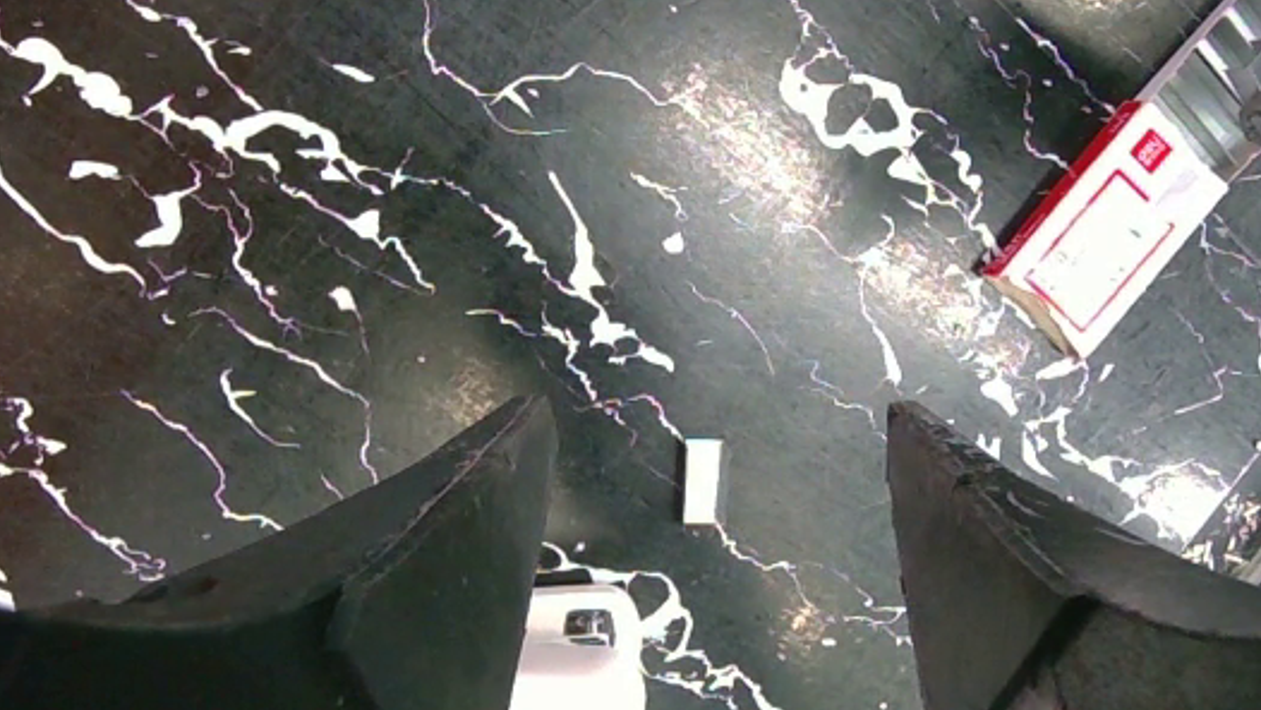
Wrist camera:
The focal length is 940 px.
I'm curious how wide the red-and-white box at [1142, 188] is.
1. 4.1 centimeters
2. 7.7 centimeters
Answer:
1.
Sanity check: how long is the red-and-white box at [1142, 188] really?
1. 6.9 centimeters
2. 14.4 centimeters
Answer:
1.
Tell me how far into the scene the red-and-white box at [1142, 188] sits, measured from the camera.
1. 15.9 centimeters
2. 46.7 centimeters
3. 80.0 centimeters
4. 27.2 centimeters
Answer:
4.
